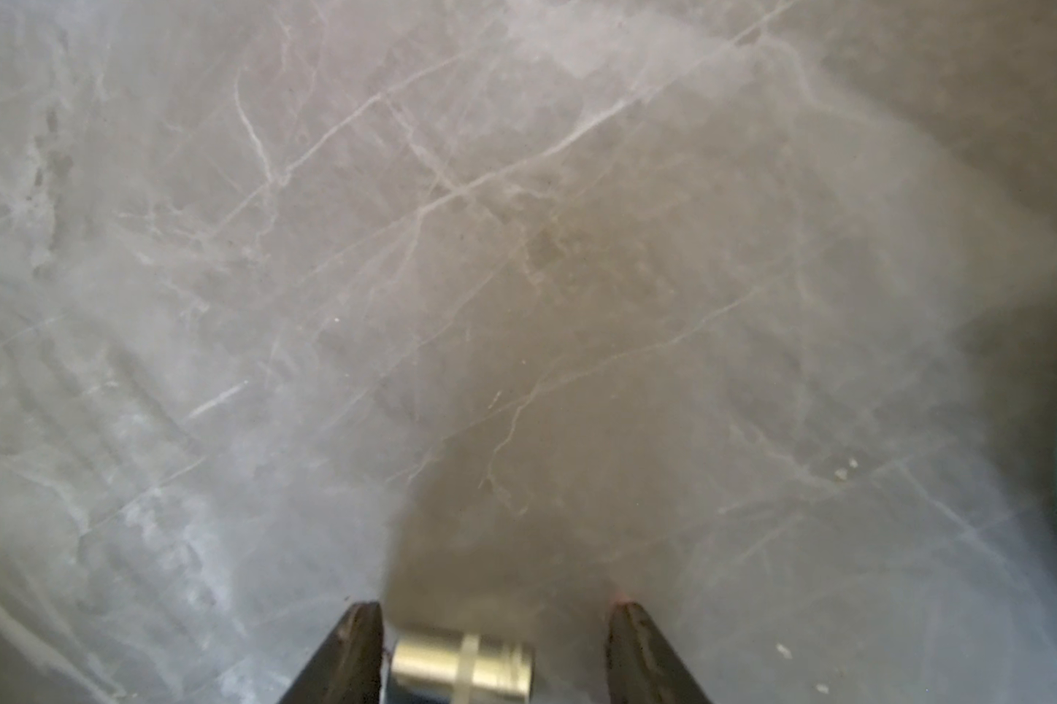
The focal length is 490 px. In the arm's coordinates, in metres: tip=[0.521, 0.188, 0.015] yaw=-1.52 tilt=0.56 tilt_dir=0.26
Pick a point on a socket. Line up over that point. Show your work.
Socket: pixel (458, 682)
Where the gripper would land: (485, 619)
Error right in the picture ≈ -0.003 m
Error up in the picture ≈ -0.007 m
Picture right, in the arm's axes = (cos(yaw), sin(yaw)) = (cos(-1.52), sin(-1.52)) = (0.051, -0.999)
Picture up, in the arm's axes = (-sin(yaw), cos(yaw)) = (0.999, 0.051)
Move = error right × picture right + error up × picture up = -0.003 × (0.051, -0.999) + (-0.007) × (0.999, 0.051) = (-0.007, 0.003) m
Goal = tip + move = (0.521, 0.188) + (-0.007, 0.003) = (0.514, 0.191) m
Length of the move = √((-0.007)² + 0.003²) = 0.008 m
Lined up before moving (within 0.02 m)? 0.008 < 0.02, so yes
